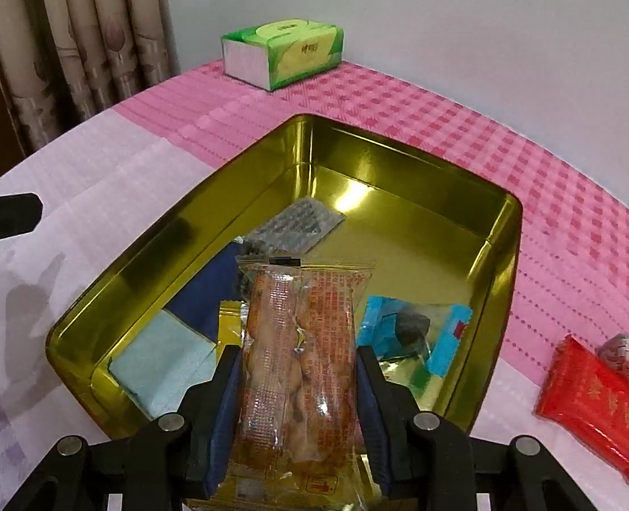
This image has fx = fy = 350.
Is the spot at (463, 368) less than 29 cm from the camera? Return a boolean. True
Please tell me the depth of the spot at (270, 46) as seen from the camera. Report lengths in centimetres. 33.1 cm
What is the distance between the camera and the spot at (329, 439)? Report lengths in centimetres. 9.2 cm
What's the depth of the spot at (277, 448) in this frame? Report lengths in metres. 0.089 m
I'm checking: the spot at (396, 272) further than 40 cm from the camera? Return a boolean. False
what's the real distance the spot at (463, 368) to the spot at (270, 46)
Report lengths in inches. 13.9 in
